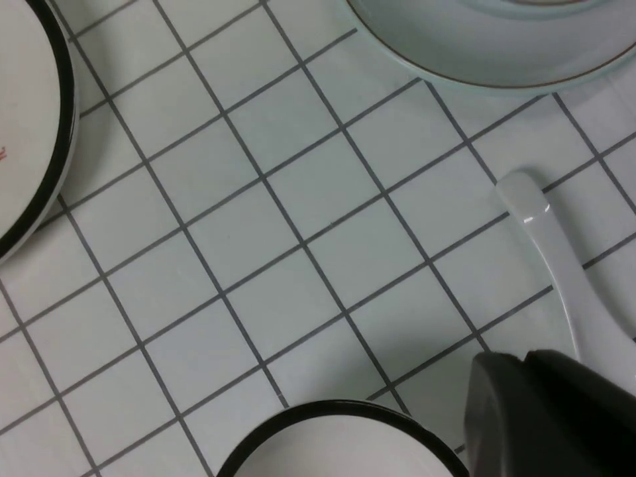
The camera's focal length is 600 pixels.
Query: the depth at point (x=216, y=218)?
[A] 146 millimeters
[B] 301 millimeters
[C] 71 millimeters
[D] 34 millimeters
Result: B
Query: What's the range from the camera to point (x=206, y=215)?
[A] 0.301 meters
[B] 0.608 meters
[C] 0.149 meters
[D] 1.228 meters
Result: A
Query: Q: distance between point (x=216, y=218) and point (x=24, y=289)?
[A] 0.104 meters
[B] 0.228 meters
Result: A
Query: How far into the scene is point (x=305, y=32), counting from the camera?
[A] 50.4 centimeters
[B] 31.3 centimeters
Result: B
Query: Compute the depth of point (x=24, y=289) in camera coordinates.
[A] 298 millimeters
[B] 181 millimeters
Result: A
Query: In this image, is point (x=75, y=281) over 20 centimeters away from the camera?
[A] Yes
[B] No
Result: A
